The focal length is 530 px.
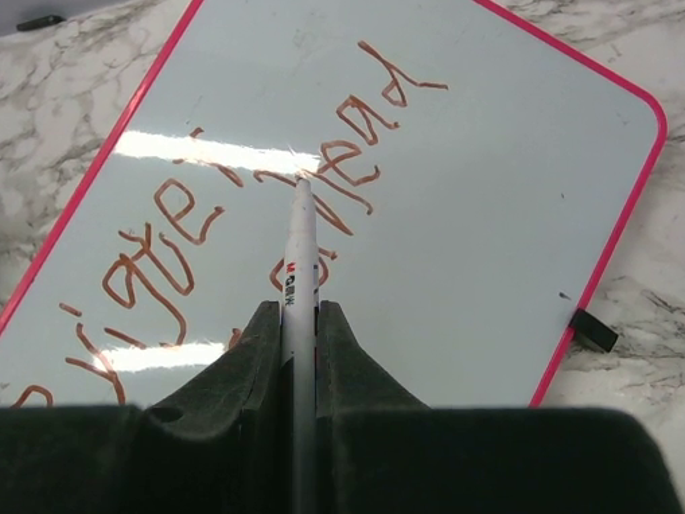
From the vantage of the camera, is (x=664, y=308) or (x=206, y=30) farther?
(x=664, y=308)

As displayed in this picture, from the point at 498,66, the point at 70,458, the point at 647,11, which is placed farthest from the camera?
the point at 647,11

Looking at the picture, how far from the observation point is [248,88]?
12.25 inches

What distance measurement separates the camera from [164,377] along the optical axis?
11.71 inches

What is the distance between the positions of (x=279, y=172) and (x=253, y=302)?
0.253ft

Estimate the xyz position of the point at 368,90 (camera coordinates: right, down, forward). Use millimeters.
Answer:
(15, -101, 319)

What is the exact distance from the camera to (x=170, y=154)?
304 mm

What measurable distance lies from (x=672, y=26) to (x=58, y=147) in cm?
61.7

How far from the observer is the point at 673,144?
0.361 metres

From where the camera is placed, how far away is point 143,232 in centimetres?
30.0

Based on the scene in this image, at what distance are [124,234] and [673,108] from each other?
0.373 m

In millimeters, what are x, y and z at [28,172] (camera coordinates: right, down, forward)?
(-374, -100, 612)

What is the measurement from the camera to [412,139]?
321 millimetres

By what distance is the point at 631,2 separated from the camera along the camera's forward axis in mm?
401

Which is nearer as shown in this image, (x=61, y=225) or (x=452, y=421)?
(x=452, y=421)

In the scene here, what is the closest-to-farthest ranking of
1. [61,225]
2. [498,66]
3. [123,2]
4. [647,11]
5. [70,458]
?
[70,458] → [61,225] → [498,66] → [647,11] → [123,2]

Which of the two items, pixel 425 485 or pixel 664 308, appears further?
pixel 664 308

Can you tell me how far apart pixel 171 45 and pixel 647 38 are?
1.110ft

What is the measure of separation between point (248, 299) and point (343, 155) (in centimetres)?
10.2

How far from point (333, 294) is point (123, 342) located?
0.402ft

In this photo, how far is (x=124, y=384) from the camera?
0.295 metres

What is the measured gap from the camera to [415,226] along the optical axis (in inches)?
12.53

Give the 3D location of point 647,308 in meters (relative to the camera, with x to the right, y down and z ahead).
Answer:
(0.193, 0.033, 0.339)
